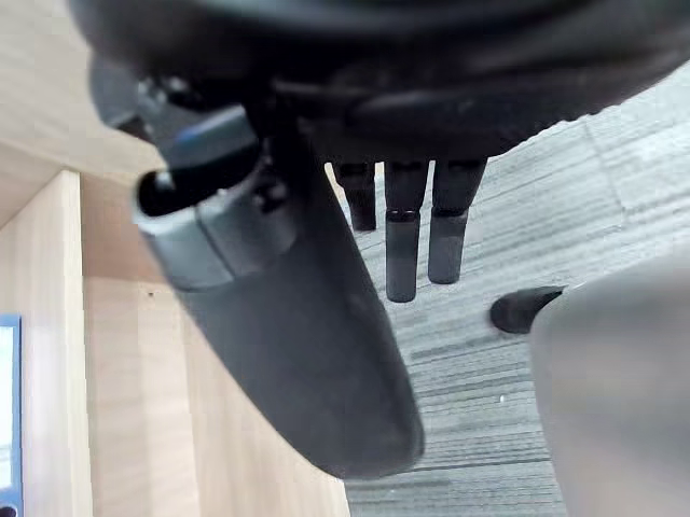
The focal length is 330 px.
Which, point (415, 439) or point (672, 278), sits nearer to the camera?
point (415, 439)

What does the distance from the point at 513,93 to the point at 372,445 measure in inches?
2.77

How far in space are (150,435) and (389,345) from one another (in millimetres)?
836

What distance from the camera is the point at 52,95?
12.36 inches

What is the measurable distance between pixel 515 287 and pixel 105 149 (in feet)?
2.05

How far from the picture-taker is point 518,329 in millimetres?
536

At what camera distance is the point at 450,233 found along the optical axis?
5.46 inches

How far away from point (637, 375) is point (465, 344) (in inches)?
17.55

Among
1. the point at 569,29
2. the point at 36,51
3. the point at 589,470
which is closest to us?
the point at 569,29

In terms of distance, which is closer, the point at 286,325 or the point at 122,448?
the point at 286,325

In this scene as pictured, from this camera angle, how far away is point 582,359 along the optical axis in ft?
0.57

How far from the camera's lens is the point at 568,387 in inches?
6.98

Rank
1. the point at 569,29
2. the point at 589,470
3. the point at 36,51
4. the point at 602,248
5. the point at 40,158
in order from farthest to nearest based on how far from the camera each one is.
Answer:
the point at 602,248 > the point at 40,158 > the point at 36,51 > the point at 589,470 > the point at 569,29

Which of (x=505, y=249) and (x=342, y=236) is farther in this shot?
(x=505, y=249)

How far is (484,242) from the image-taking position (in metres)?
0.59

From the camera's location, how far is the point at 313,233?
0.05 metres

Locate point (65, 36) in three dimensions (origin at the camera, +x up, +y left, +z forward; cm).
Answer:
(19.6, 25.0, 27.7)

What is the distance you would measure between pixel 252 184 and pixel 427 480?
69.4 cm

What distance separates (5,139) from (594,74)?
497 mm

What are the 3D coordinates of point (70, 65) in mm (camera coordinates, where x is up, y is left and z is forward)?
(182, 262, 299)

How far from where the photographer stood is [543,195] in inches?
21.79

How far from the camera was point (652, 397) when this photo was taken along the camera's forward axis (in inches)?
5.79

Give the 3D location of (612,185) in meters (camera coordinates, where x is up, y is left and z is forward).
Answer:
(0.118, -0.410, 0.510)
